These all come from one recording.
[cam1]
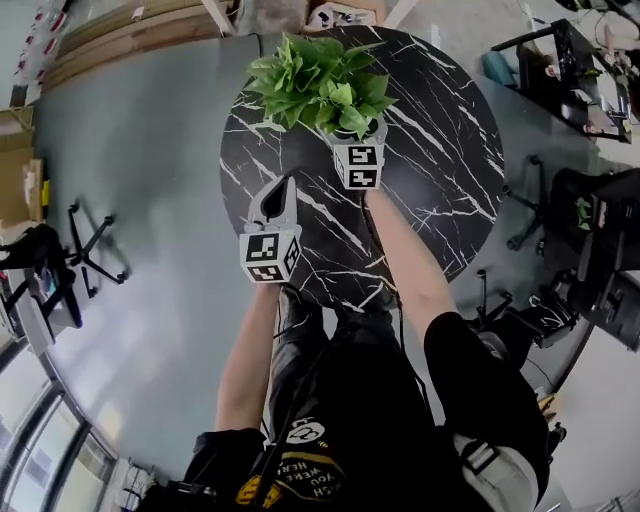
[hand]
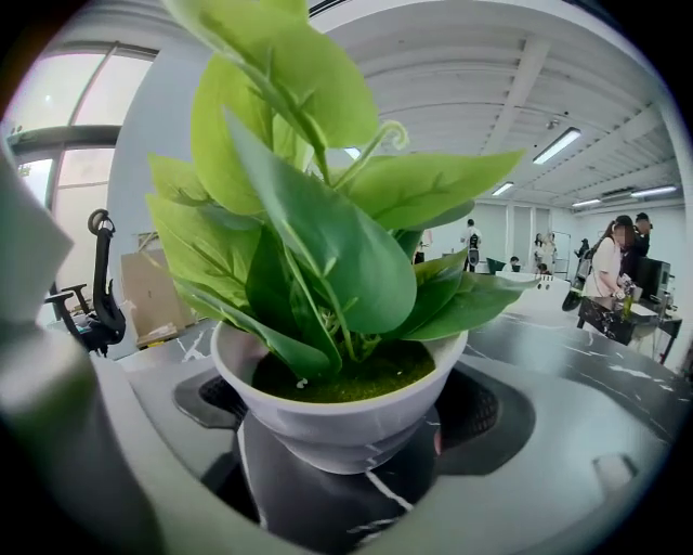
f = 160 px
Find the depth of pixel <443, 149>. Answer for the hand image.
2.30 meters
